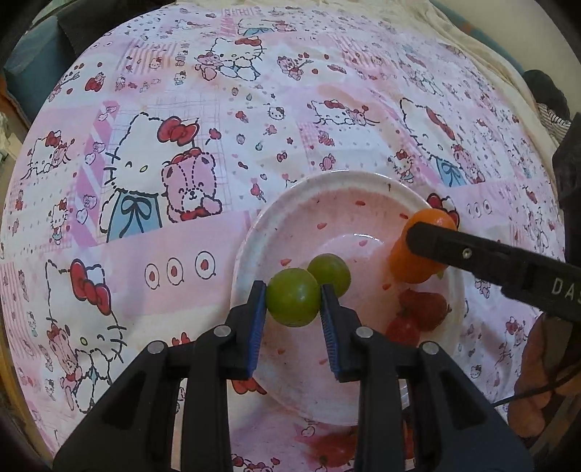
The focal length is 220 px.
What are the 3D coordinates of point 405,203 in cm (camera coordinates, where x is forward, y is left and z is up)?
(18.1, -10.2, 2.6)

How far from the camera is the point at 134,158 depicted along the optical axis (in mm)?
153

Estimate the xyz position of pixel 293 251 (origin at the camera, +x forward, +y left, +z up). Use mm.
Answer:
(164, -1, -14)

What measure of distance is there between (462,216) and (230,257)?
0.742 feet

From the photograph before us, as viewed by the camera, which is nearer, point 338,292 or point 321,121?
point 338,292

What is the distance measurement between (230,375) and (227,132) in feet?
0.59

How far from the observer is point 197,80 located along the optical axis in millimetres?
193

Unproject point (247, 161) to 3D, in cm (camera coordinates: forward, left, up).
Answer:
(17.0, 3.5, 5.8)

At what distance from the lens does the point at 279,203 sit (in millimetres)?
153

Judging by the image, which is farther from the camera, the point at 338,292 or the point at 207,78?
the point at 207,78

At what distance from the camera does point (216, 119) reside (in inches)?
7.02

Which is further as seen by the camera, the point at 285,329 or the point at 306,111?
the point at 306,111

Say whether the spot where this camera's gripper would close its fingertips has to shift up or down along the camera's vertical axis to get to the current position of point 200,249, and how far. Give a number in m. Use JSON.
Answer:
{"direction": "up", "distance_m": 0.024}

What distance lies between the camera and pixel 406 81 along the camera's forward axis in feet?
0.84

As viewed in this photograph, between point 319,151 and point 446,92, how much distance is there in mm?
345

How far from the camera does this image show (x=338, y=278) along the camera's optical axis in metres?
0.14

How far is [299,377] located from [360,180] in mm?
158

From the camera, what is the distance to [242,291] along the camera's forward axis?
0.13 metres

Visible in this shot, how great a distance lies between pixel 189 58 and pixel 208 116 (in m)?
0.14

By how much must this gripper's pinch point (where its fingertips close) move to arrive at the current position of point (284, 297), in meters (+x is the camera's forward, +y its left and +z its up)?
(-0.026, 0.003, 0.004)

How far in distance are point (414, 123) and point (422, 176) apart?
0.10 meters

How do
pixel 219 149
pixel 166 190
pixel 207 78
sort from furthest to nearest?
1. pixel 207 78
2. pixel 219 149
3. pixel 166 190

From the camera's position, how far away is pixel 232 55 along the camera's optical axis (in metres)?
0.22

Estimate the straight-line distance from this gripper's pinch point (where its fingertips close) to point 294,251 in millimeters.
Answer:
40

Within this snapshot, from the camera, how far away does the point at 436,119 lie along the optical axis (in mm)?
235

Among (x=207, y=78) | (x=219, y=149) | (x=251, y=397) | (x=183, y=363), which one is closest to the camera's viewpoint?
(x=183, y=363)

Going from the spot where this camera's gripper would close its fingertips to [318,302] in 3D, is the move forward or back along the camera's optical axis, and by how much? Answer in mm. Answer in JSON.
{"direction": "back", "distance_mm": 21}
